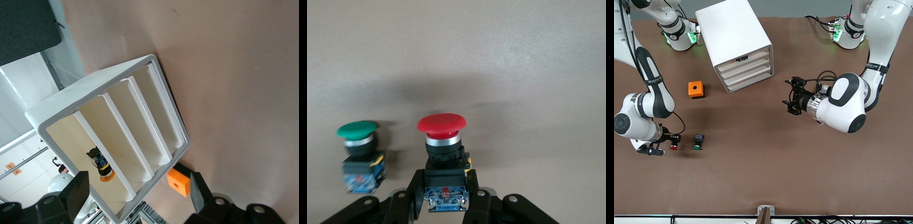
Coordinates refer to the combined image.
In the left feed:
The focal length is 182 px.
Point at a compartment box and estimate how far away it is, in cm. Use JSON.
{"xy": [136, 198], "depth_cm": 43.4}
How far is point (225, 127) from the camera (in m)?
0.407
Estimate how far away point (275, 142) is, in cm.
33.7
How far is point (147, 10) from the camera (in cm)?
37.8
